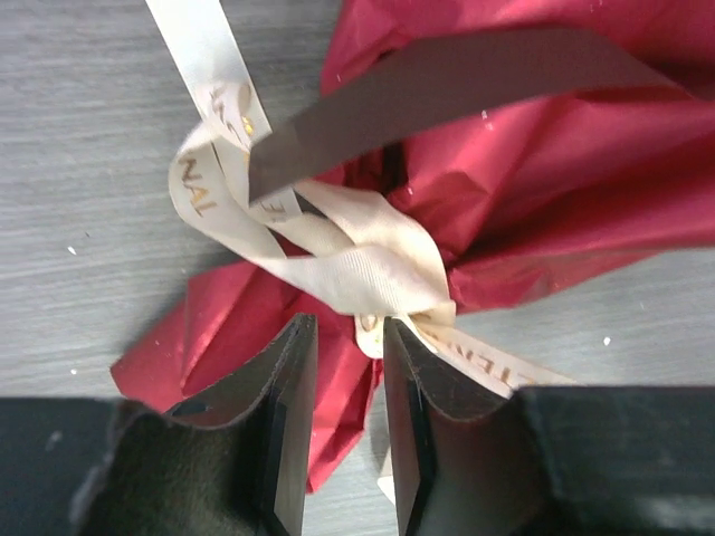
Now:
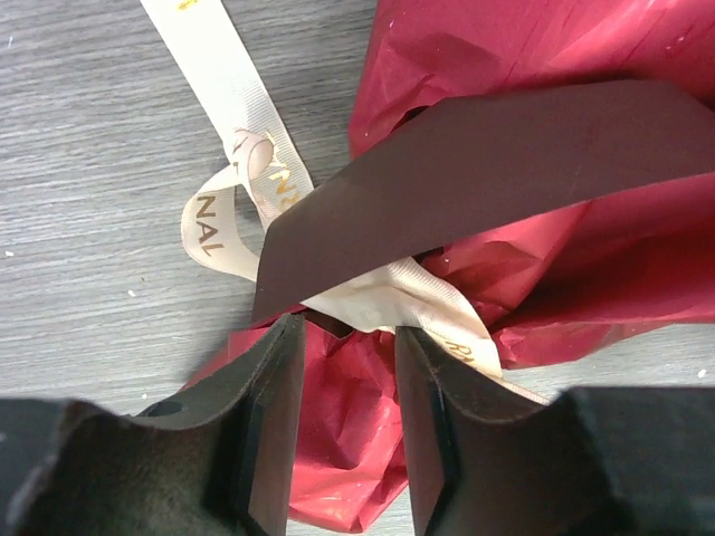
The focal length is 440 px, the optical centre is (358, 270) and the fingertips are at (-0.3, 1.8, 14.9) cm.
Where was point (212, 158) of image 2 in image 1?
[177, 108]
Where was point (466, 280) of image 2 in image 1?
[426, 220]
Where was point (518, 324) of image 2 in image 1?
[467, 264]
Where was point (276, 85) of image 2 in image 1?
[246, 41]
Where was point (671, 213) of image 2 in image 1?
[592, 164]
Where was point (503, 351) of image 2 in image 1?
[453, 293]
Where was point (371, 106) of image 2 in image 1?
[344, 52]
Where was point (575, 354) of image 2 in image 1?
[512, 301]
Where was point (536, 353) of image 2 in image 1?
[481, 296]
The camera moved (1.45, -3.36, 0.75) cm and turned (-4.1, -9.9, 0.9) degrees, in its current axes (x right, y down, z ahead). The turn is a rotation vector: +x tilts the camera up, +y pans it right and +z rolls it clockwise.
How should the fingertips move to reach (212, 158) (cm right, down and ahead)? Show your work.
In image 1: (177, 108)
Lens distortion: small
With the camera's turn undone = (177, 108) rotated by (4.1, 9.9, -0.9) degrees = (254, 83)
Shift in y = 83 - 158 = -75 px
Pixels from centre = 83 - 270 = -187 px
Depth = (focal length * move down - pixels from centre * move ahead) / shift = (440 * (-3.36) - (-187) * 0.75) / (-75) = (-1478.4 - (-140.25)) / (-75) = -1338.15 / (-75) = 17.8 cm
Right of the camera = (x - centre x) * depth / focal length = (212 - 358) * 17.8 / 440 = -5.9 cm
Down from the camera = (y - centre y) * depth / focal length = (158 - 270) * 17.8 / 440 = -4.5 cm
From the fingertips = (right, down, depth) - fingertips = (-5.9, -4.5, 17.8) - (-0.3, 1.8, 14.9) = (-5.6, -6.3, 2.9) cm
Between the fingers? no
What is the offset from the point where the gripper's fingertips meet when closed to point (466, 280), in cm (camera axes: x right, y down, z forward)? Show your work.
In image 1: (426, 220)
Lens distortion: small
With the camera's turn undone = (426, 220) rotated by (4.1, 9.9, -0.9) degrees = (507, 183)
Shift in y = 183 - 280 = -97 px
Pixels from centre = 183 - 270 = -87 px
Depth = (focal length * move down - pixels from centre * move ahead) / shift = (440 * (-3.36) - (-87) * 0.75) / (-97) = (-1478.4 - (-65.25)) / (-97) = -1413.15 / (-97) = 14.6 cm
Right of the camera = (x - centre x) * depth / focal length = (466 - 358) * 14.6 / 440 = 3.6 cm
Down from the camera = (y - centre y) * depth / focal length = (280 - 270) * 14.6 / 440 = 0.3 cm
From the fingertips = (right, down, depth) - fingertips = (3.6, 0.3, 14.6) - (-0.3, 1.8, 14.9) = (3.9, -1.5, -0.3) cm
Between the fingers? maybe
